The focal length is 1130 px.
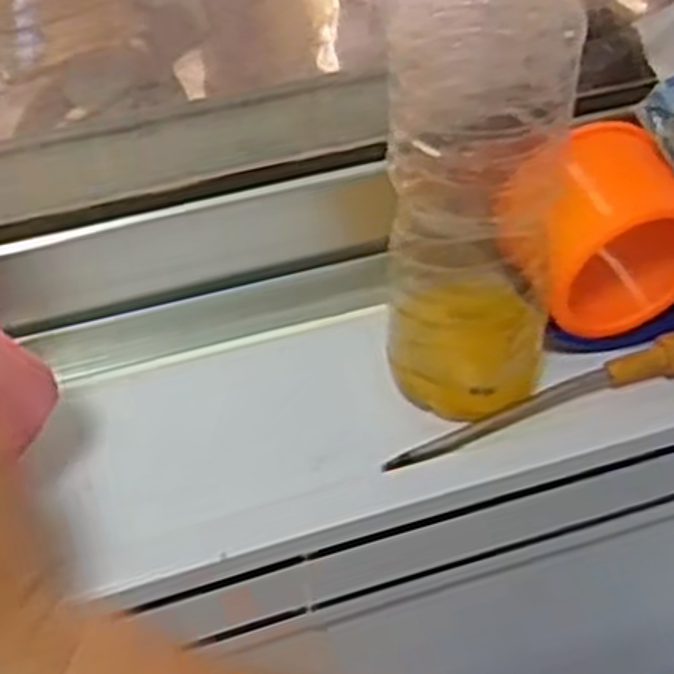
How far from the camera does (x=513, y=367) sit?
0.446 m

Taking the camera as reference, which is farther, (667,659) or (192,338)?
(667,659)

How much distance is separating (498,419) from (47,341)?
7.62 inches

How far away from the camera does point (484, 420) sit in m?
0.455

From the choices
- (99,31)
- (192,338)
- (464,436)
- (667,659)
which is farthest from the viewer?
(99,31)

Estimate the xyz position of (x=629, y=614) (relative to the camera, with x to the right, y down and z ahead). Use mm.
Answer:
(167, 158, 646)

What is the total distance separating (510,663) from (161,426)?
0.288m

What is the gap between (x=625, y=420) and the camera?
1.454 ft

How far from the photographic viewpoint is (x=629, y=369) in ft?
1.493

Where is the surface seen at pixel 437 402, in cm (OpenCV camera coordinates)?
(4.1, 2.6, 45.6)

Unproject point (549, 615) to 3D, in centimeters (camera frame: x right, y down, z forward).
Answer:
(12.1, 15.9, 64.8)

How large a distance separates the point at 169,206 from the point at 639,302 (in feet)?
0.655

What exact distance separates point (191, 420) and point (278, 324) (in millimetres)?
58

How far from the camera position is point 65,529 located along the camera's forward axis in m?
0.424

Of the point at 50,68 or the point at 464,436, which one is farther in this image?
the point at 50,68

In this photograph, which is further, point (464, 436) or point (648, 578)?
point (648, 578)

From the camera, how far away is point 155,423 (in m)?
0.472

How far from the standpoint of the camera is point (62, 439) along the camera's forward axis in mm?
462

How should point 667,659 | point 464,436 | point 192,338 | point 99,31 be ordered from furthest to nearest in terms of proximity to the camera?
1. point 99,31
2. point 667,659
3. point 192,338
4. point 464,436

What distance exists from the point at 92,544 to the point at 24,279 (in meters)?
0.123

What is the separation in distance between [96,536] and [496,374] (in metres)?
0.163

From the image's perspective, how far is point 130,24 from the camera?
237.4 centimetres

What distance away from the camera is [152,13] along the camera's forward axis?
2377mm
